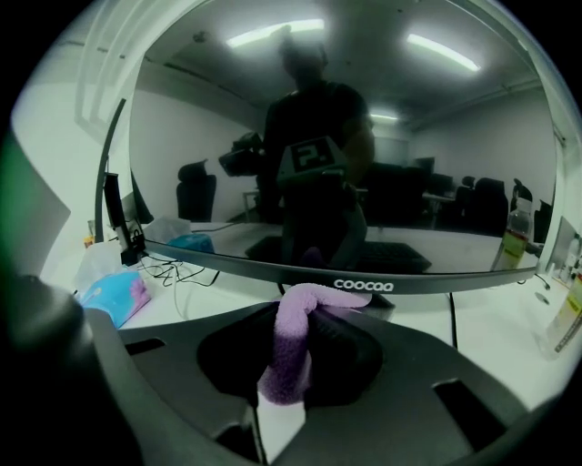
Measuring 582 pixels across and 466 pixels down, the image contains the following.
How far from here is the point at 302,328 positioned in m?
0.083

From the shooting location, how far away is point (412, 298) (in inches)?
7.83

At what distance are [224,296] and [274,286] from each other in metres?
0.101

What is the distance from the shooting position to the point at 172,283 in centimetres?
25.2

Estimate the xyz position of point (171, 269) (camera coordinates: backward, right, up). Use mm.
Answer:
(-298, -336, -93)

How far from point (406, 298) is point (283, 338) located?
25.3cm

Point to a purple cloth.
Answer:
(289, 347)

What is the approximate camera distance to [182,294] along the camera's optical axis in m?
0.229

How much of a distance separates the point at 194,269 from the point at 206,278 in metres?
0.066

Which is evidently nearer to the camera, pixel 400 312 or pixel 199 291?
pixel 400 312

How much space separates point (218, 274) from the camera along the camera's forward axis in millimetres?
297

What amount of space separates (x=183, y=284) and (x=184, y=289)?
22 mm

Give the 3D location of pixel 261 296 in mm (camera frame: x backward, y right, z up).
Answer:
(-243, -62, -113)

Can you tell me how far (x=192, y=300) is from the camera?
0.716 ft

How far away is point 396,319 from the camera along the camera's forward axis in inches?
6.61

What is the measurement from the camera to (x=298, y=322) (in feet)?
0.274
